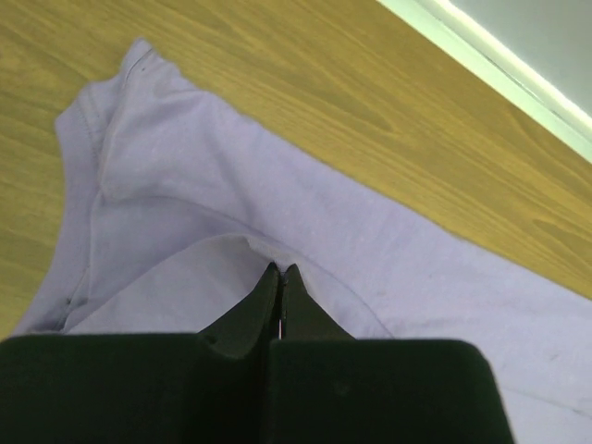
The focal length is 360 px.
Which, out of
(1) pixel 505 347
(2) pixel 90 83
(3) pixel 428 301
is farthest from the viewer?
(1) pixel 505 347

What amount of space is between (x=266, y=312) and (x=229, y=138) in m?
0.149

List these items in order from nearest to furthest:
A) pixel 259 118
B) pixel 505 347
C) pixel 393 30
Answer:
1. pixel 259 118
2. pixel 393 30
3. pixel 505 347

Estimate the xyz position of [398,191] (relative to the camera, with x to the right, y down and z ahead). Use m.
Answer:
(0.072, -0.025, 0.260)

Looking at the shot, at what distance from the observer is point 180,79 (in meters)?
0.206

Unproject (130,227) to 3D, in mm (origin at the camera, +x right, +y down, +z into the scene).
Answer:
(-97, 0, 209)

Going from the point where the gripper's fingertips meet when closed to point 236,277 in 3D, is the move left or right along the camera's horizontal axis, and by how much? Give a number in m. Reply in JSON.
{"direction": "left", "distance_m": 0.032}

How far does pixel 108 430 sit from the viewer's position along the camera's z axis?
29 mm

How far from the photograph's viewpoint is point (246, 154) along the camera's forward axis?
0.227m

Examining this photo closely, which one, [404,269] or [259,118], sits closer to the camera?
[259,118]

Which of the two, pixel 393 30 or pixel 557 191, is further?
pixel 557 191

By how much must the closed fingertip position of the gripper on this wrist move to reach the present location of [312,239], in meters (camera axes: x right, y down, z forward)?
(0.016, -0.010, 0.096)

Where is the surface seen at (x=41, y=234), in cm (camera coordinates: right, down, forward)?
(-14.6, 0.5, 20.3)

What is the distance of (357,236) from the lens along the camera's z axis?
253mm

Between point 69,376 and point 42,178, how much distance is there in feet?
0.703

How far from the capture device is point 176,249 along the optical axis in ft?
0.708

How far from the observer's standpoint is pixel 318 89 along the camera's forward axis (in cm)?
23.9

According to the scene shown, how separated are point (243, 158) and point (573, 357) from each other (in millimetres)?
331

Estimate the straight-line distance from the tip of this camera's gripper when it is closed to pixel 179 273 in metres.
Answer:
0.093

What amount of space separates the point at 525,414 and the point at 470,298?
4.83 inches

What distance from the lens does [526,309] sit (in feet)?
0.977

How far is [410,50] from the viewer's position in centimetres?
25.5

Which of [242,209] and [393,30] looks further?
[393,30]

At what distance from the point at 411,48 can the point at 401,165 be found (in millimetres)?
83

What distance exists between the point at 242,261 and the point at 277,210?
0.040 metres

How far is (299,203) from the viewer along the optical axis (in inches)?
9.50

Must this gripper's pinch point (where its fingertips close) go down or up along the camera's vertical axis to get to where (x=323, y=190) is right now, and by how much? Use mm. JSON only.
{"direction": "up", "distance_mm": 43}
